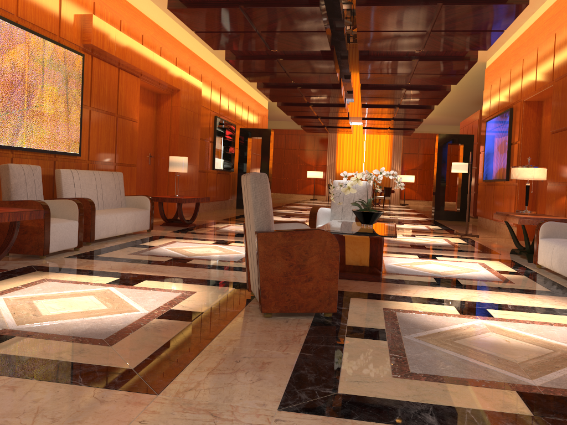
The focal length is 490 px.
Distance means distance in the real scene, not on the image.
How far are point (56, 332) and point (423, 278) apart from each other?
136 inches

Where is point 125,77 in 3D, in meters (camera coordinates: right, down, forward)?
(-2.67, -1.95, 8.29)

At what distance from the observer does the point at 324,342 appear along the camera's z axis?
110 inches

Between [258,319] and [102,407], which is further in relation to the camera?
[258,319]

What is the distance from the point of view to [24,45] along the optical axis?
578 centimetres

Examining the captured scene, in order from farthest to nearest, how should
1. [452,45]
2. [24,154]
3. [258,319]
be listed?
[452,45] > [24,154] > [258,319]

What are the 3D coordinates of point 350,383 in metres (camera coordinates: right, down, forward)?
(0.31, 0.87, 2.25)

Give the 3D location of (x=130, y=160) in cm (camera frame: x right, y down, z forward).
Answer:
(-269, -56, 861)

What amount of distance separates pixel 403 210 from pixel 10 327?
683 inches

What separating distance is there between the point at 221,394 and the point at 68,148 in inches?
219

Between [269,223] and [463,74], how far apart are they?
825cm

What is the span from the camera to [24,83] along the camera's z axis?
5806 mm

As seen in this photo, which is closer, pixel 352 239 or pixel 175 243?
pixel 352 239

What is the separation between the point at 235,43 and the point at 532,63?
5.29 metres

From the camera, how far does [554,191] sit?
7.41 meters

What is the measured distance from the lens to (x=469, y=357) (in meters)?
2.67

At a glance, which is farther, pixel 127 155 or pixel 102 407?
pixel 127 155

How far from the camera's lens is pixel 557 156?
7.35 meters

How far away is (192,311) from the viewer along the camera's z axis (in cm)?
332

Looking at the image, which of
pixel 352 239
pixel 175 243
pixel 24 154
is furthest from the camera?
pixel 175 243

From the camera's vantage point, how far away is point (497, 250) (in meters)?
7.51

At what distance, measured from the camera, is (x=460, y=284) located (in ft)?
15.4

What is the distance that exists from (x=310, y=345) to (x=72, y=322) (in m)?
1.45
